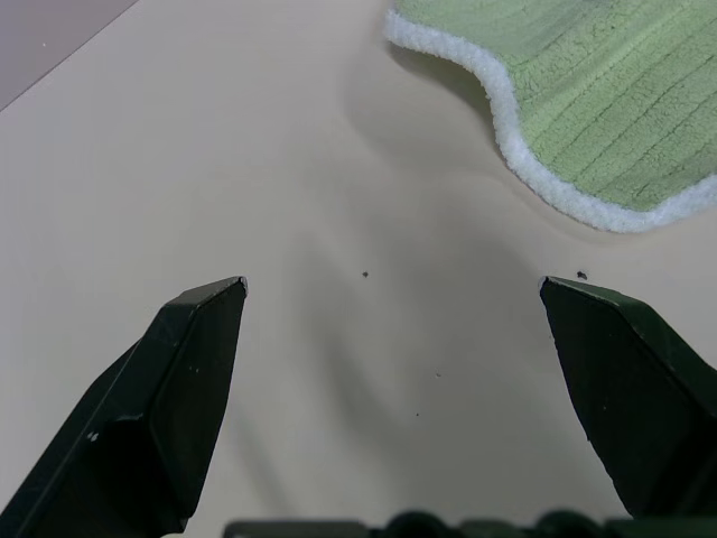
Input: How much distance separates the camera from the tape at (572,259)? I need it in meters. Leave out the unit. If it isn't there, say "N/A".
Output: N/A
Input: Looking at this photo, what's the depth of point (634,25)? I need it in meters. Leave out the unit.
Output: 0.178
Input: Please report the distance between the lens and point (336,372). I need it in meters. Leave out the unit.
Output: 0.175
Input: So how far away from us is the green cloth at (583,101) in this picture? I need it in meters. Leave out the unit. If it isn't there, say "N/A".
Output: 0.176
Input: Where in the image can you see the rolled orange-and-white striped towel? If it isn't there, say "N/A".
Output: N/A
